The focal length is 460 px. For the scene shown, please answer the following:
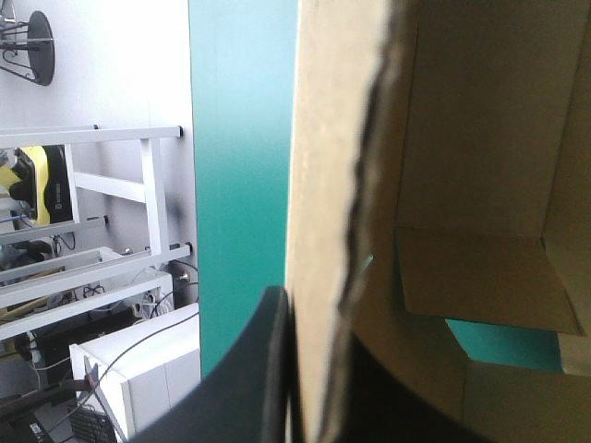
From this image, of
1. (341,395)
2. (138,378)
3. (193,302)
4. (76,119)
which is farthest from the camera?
(76,119)

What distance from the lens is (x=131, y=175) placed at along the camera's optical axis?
2.62 m

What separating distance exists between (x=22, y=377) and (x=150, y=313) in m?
0.64

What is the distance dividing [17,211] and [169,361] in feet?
8.14

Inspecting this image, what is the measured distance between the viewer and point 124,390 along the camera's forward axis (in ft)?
4.89

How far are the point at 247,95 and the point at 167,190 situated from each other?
6.386 feet

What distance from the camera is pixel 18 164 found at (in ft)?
10.81

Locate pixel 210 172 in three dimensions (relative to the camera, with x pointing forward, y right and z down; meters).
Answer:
(0.575, -0.104, -0.033)

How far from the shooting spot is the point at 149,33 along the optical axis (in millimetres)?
2243

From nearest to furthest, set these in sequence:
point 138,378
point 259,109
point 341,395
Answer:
point 341,395
point 259,109
point 138,378

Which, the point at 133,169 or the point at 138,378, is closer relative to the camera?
the point at 138,378

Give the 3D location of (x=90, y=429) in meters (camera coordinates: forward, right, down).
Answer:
(1.688, -0.739, 0.848)

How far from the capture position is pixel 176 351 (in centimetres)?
167.6

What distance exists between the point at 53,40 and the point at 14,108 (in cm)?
118.5

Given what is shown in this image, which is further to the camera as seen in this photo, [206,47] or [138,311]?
[138,311]

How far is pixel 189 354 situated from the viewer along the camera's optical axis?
1667mm

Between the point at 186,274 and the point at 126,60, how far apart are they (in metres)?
1.18

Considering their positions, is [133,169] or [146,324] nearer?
[146,324]

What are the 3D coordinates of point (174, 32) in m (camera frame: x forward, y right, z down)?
(2.095, -0.539, -0.755)

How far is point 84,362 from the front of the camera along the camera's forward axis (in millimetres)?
1717

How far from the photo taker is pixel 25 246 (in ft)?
10.93

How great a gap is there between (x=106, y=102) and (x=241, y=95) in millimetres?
2435

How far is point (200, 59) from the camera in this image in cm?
55.6
